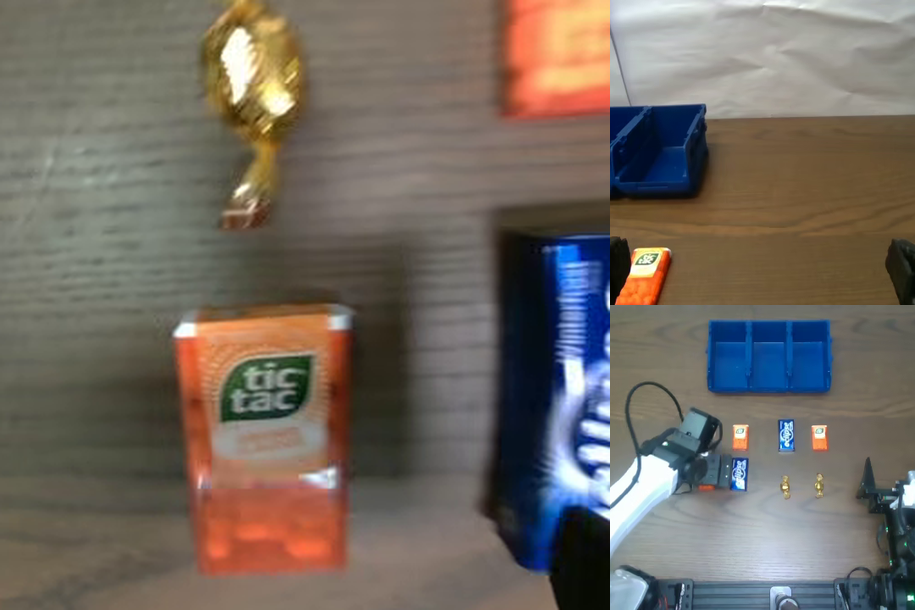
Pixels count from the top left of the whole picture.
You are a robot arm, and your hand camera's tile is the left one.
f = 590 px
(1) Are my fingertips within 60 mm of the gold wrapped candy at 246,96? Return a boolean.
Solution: false
